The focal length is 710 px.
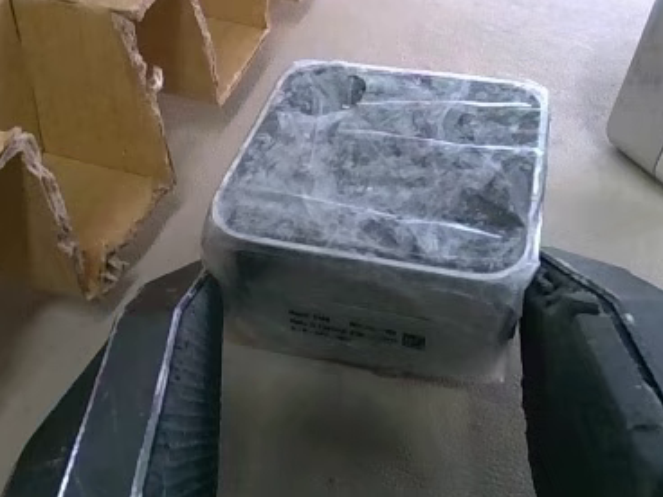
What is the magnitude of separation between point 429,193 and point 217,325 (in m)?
0.032

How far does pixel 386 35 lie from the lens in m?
0.161

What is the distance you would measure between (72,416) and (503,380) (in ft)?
0.204

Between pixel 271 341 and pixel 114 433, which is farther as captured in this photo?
pixel 271 341

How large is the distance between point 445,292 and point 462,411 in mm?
24

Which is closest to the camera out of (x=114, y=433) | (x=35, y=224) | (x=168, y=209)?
(x=114, y=433)

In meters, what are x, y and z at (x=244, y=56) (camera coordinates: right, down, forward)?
(-0.017, -0.037, 0.135)

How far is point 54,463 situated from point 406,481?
4.8cm

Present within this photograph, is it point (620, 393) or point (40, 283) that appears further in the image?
point (40, 283)

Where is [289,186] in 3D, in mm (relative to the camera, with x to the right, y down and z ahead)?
(-5, -8, 93)

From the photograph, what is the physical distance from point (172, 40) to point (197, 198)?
0.027 metres

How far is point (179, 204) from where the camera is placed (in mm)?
122

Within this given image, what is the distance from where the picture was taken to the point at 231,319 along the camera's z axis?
99mm

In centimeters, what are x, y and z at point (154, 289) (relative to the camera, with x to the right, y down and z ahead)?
(-2.2, 0.5, 8.7)

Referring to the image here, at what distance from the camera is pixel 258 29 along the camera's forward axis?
5.58 inches

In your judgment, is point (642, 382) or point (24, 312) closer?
point (642, 382)

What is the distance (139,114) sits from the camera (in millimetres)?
107

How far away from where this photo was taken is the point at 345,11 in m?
0.167

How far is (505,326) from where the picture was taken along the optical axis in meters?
0.087

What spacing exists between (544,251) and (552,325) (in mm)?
16

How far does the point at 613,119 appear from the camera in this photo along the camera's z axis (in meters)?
0.132

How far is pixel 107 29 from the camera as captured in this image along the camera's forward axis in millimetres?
99

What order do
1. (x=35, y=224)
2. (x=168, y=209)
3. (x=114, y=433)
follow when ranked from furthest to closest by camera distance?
(x=168, y=209) → (x=35, y=224) → (x=114, y=433)
